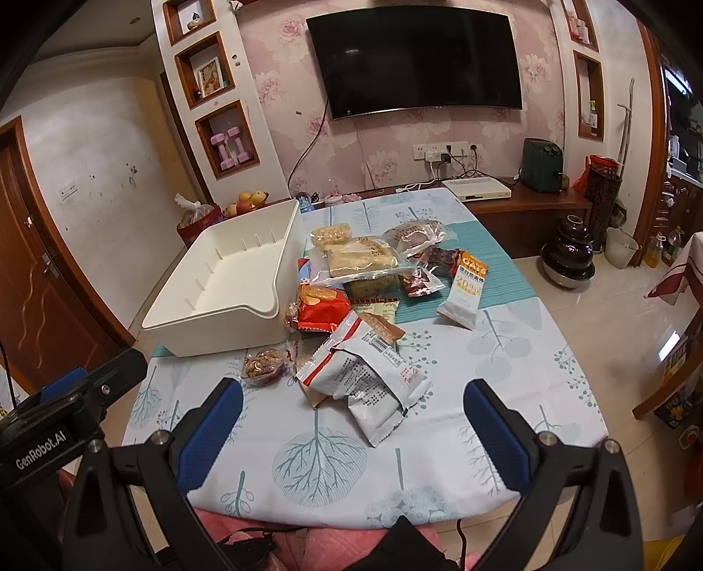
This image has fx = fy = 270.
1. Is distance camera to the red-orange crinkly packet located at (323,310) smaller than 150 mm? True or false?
False.
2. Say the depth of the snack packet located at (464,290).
324 mm.
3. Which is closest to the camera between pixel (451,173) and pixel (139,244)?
Pixel (451,173).
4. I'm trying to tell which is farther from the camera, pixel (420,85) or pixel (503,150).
Pixel (503,150).
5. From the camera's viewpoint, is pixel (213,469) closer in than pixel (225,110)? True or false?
True.
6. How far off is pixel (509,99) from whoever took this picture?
962 mm.
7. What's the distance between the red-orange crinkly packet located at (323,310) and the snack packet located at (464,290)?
179 mm.
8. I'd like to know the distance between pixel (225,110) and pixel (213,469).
1525 mm.
